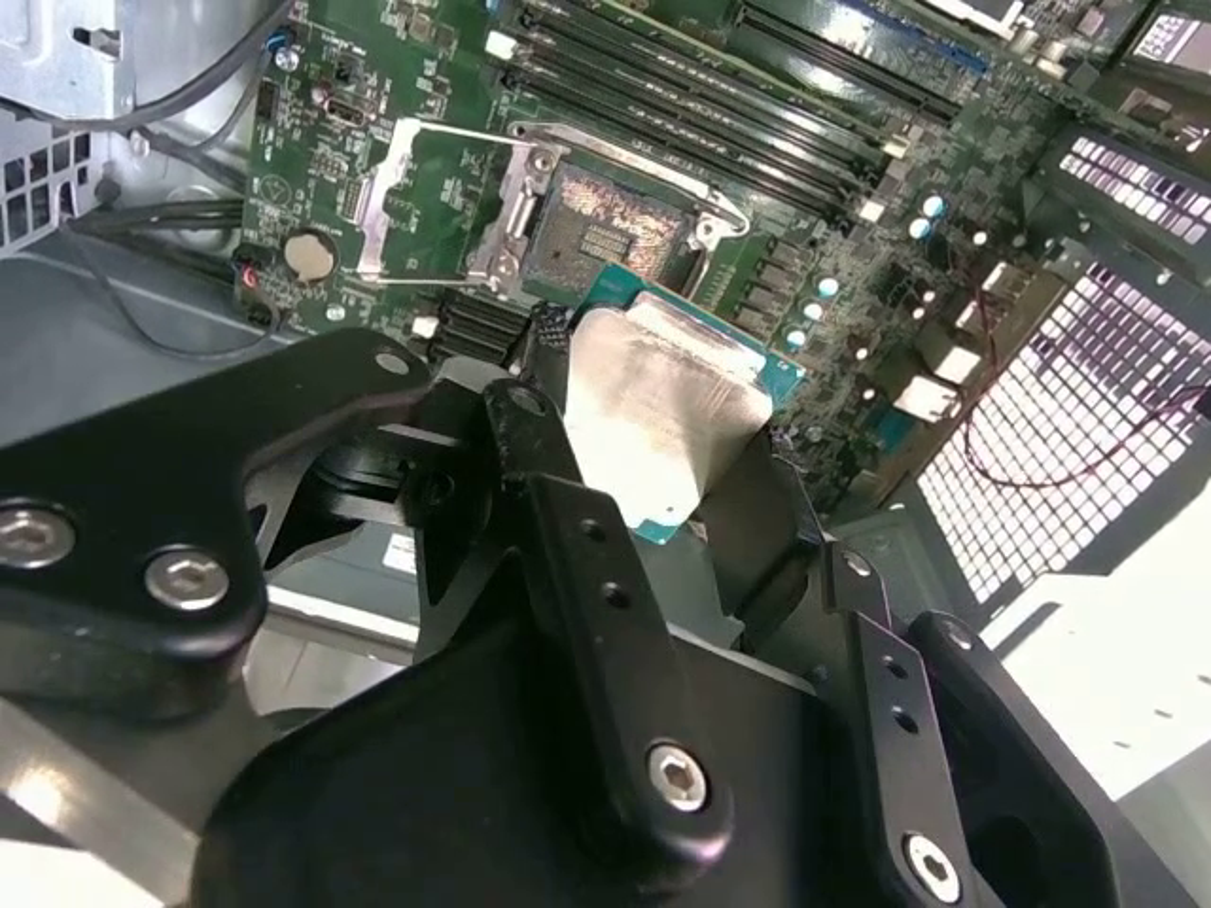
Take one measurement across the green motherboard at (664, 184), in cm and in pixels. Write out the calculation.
Actual span ≈ 28.2 cm
Endpoints: (286, 54), (969, 290)
Span in pixels = √((969 − 286)² + (290 − 54)²) = 723 px
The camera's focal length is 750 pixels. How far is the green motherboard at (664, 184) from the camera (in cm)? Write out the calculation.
Depth = focal length × actual span ÷ span in pixels = 750 × 28.2 ÷ 723 = 29.3 cm
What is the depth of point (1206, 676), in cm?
47.7
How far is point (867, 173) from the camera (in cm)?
28.5
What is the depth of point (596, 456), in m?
0.144
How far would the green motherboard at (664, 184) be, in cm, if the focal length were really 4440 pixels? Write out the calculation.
Depth = focal length × actual span ÷ span in pixels = 4440 × 28.2 ÷ 723 = 173.2 cm
